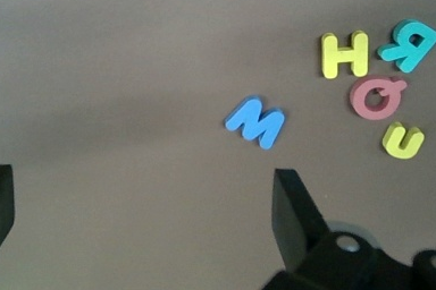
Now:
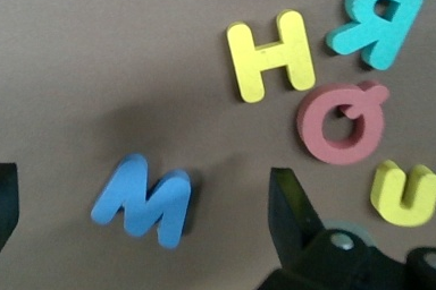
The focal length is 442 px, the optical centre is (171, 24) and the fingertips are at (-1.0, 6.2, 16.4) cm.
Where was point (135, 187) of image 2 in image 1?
[253, 113]
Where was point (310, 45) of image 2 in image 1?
[368, 53]
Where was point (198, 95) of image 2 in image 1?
[298, 69]
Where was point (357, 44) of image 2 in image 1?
[395, 56]
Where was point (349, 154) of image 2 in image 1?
[376, 115]
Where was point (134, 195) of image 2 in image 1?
[251, 118]
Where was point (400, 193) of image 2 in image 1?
[400, 140]
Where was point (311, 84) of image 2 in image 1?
[364, 73]
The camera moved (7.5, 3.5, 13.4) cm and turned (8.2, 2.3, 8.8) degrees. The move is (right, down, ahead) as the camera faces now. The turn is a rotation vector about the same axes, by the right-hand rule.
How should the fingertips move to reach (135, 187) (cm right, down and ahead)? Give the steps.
Match in image 1: (253, 113)
Lens distortion: small
Corrected for the turn = (253, 113) rotated by (-8.2, -2.3, -8.8) degrees = (256, 167)
Disparity in x = 256 − 135 = 121 px
Pixels from centre = 256 − 171 = 85 px
Depth = (focal length × move right − pixels from centre × move ahead) / disparity = (442 × 7.5 − 85 × 13.4) / 121 = (3315 − 1139) / 121 = 2176 / 121 = 18.0 cm
Right of the camera = (x − centre x) × depth / focal length = (135 − 171) × 18.0 / 442 = -1.5 cm
Down from the camera = (y − centre y) × depth / focal length = (187 − 24) × 18.0 / 442 = 6.6 cm
Offset = (right, down, depth) − fingertips = (-1.5, 6.6, 18.0) − (-1.0, 6.2, 16.4) = (-0.5, 0.4, 1.6) cm
Between the fingers? no
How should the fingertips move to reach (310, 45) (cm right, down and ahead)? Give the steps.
Match in image 1: (368, 53)
Lens distortion: small
Corrected for the turn = (368, 53) rotated by (-8.2, -2.3, -8.8) degrees = (357, 87)
Disparity in x = 357 − 310 = 47 px
Pixels from centre = 357 − 171 = 186 px
Depth = (focal length × move right − pixels from centre × move ahead) / disparity = (442 × 7.5 − 186 × 13.4) / 47 = (3315 − 2492.4) / 47 = 822.6 / 47 = 17.5 cm
Right of the camera = (x − centre x) × depth / focal length = (310 − 171) × 17.5 / 442 = 5.5 cm
Down from the camera = (y − centre y) × depth / focal length = (45 − 24) × 17.5 / 442 = 0.8 cm
Offset = (right, down, depth) − fingertips = (5.5, 0.8, 17.5) − (-1.0, 6.2, 16.4) = (6.5, -5.4, 1.1) cm
Between the fingers? no
